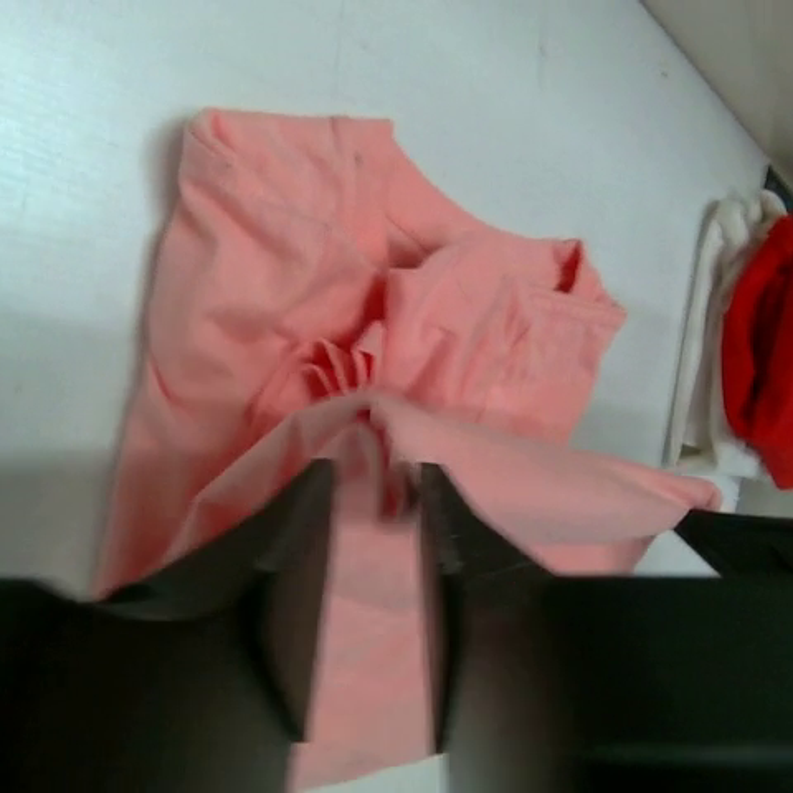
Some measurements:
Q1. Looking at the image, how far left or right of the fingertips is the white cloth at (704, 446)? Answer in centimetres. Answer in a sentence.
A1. Laterally, the white cloth at (704, 446) lies away from the gripper tips by 24.5 cm to the right.

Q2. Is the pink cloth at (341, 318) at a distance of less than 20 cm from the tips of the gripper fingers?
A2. yes

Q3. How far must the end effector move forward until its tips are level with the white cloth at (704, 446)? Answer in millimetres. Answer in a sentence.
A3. To be level with the white cloth at (704, 446), the gripper must still advance 215 mm.

